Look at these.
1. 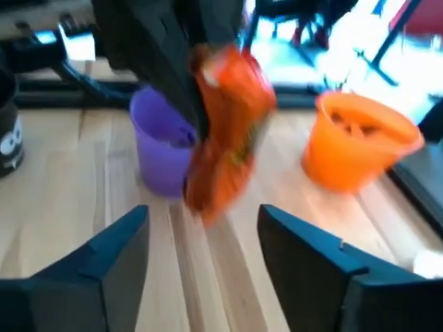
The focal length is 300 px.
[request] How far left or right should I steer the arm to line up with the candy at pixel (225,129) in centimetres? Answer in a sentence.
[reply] With respect to the gripper tips, the lateral displacement of the candy at pixel (225,129) is 0.7 centimeters right.
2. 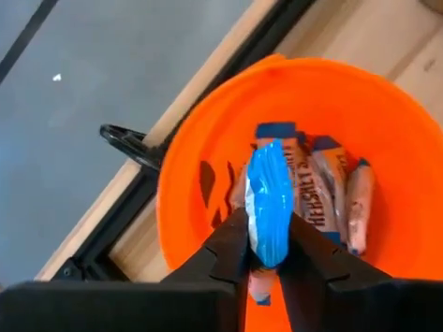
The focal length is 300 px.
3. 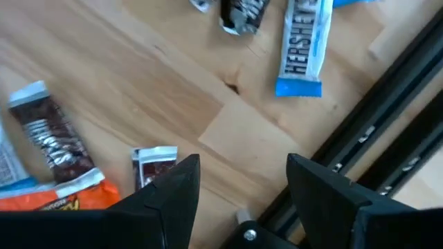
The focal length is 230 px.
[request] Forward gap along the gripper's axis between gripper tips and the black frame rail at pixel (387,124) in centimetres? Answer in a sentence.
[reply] In the pointing direction, the distance still to close between the jaws and the black frame rail at pixel (387,124) is 6.6 centimeters.
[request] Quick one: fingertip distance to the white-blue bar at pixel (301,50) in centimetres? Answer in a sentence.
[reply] The Euclidean distance from the gripper fingertips to the white-blue bar at pixel (301,50) is 9.2 centimeters.
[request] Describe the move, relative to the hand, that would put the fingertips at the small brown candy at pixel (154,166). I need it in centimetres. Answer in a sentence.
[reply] I can touch the small brown candy at pixel (154,166) with my fingertips by moving 6.2 centimeters left, 2.9 centimeters down and 4.6 centimeters forward.
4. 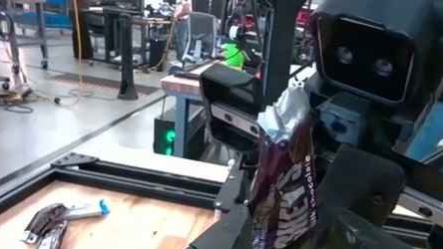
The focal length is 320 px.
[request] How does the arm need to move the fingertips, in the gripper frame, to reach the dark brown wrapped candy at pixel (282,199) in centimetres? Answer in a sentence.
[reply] Using the gripper's own axes, the move from the fingertips to the dark brown wrapped candy at pixel (282,199) is 0.4 centimeters left, 0.5 centimeters up and 0.7 centimeters forward.
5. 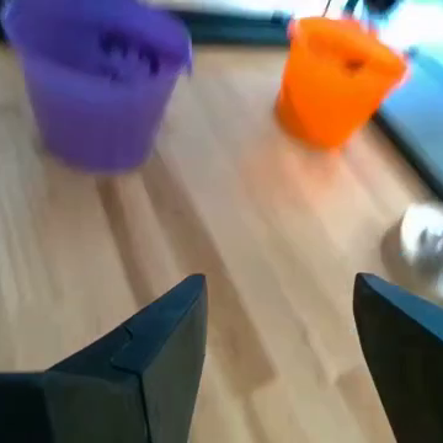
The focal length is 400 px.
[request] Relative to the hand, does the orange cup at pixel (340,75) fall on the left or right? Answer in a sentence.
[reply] The orange cup at pixel (340,75) is positioned to the gripper's right.
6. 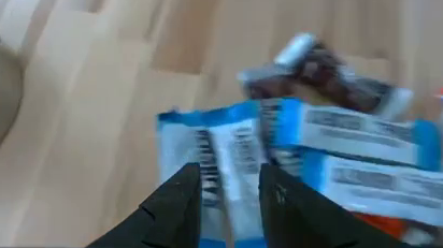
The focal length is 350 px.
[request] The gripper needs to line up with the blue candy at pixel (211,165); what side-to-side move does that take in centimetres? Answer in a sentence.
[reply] The sideways correction needed to align the end effector with the blue candy at pixel (211,165) is 0.5 centimeters left.
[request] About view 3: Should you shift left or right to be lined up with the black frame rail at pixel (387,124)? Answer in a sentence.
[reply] In the photo, the black frame rail at pixel (387,124) is found to the right of the gripper.
